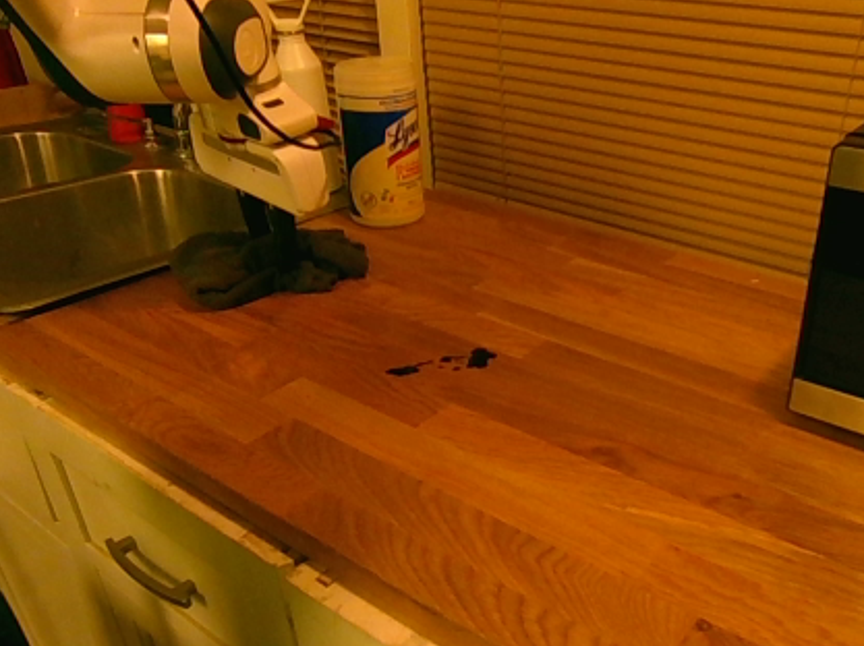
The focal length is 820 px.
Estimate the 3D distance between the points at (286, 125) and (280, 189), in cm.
7.0
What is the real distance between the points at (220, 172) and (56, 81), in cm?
21.8
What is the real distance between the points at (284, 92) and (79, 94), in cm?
18.8
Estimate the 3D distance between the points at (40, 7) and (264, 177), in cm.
25.0
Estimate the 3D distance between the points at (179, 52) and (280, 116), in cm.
12.6
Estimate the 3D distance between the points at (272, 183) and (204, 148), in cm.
12.9
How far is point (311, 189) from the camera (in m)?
0.832
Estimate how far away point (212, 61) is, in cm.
69.2
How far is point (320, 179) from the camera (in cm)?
83.6
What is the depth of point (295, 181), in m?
0.816
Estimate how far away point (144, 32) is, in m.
0.682
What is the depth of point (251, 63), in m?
0.734
